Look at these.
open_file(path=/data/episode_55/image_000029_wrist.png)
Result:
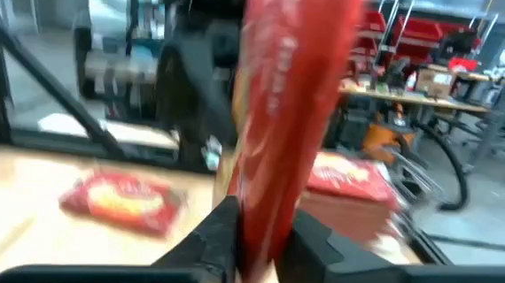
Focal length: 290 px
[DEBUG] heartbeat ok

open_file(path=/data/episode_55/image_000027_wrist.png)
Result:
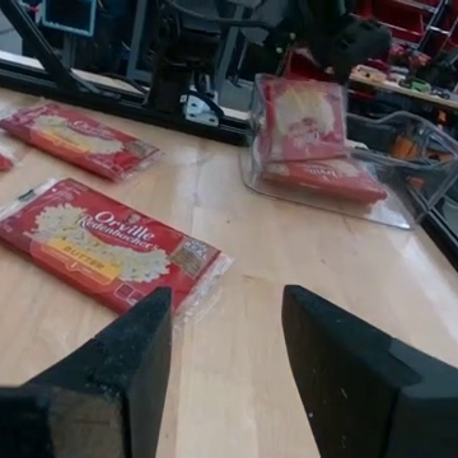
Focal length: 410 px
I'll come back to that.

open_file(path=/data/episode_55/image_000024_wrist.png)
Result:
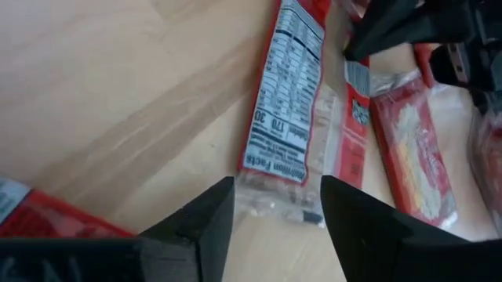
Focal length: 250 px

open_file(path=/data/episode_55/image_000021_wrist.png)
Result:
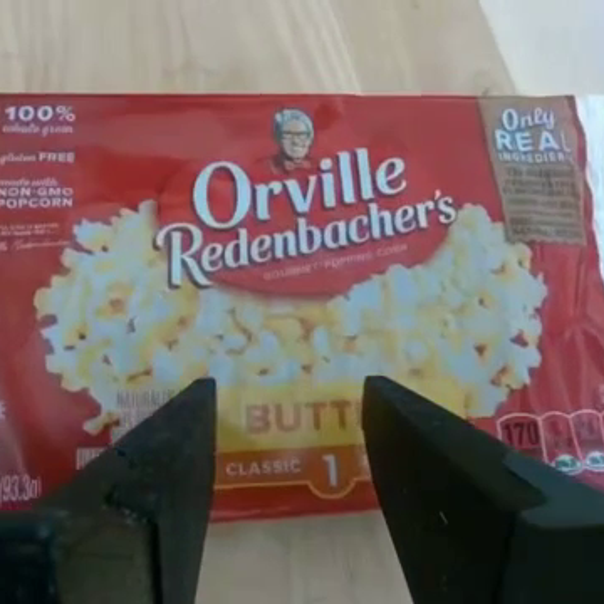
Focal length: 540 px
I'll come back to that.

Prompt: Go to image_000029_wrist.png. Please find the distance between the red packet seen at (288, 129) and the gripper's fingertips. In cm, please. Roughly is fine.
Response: My estimate: 5 cm.

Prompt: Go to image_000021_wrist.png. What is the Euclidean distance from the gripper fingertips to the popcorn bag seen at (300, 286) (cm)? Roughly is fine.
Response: Approximately 3 cm.

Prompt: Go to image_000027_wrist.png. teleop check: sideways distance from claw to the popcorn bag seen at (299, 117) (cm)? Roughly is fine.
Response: Estimate: 12 cm right.

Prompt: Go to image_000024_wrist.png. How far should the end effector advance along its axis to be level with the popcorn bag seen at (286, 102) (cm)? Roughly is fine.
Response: Looks like 5 cm.

